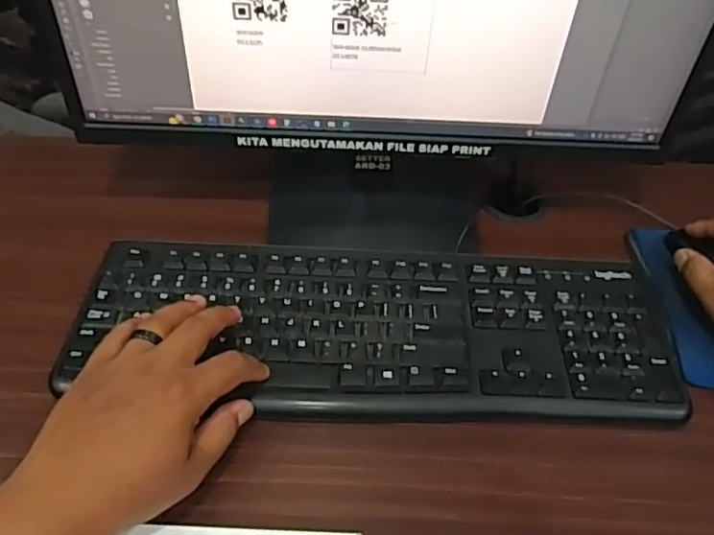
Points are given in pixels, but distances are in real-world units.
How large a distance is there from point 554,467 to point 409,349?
0.123 meters

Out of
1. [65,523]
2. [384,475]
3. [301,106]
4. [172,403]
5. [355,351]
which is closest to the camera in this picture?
[65,523]

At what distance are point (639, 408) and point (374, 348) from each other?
0.188m

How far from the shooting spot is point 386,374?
0.417 m

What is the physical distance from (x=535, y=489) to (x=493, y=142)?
0.277 m

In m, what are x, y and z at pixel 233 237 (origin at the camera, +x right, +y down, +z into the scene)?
(-0.111, -0.027, 0.534)

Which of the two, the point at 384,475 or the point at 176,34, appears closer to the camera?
the point at 384,475

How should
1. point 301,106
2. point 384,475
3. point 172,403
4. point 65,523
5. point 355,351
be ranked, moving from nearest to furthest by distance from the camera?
point 65,523 < point 172,403 < point 384,475 < point 355,351 < point 301,106

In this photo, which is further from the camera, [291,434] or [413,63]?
[413,63]

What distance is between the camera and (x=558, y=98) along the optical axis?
478 mm

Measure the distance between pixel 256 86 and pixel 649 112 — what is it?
318 millimetres

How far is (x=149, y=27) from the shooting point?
43.7 centimetres

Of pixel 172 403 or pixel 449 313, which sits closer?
pixel 172 403

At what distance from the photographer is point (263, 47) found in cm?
45.1

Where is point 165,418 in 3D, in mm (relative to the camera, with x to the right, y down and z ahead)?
(-104, 82, 324)

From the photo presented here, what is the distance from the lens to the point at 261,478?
379 millimetres

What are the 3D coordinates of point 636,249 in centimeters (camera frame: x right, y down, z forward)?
(25.3, -1.6, 54.0)

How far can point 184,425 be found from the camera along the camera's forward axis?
0.328 metres

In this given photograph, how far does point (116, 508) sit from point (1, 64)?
50.4 centimetres

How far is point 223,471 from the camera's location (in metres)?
0.380

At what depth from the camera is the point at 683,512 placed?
14.84 inches

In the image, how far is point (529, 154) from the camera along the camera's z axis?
57.9 centimetres

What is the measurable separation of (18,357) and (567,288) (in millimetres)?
420
